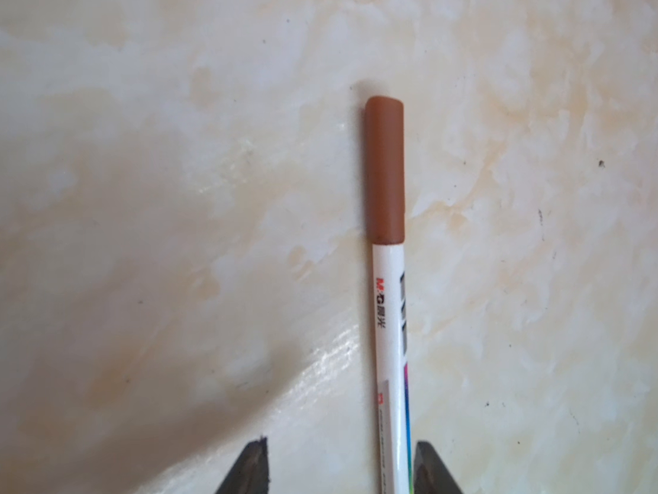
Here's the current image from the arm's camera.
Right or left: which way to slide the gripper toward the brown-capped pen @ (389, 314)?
right

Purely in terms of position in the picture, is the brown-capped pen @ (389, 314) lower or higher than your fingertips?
higher

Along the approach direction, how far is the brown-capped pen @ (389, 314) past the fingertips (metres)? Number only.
0.042

